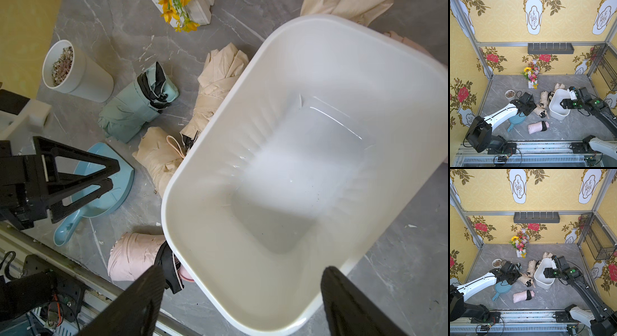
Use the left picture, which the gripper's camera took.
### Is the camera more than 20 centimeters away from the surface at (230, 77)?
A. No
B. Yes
B.

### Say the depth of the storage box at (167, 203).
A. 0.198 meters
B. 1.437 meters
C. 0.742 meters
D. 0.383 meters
A.

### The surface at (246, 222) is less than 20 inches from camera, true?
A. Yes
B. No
A.

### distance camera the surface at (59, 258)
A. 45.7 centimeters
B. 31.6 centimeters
A.

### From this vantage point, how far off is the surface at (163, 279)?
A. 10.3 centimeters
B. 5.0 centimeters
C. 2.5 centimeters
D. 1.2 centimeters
A.

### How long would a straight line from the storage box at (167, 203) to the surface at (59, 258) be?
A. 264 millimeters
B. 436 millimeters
B.

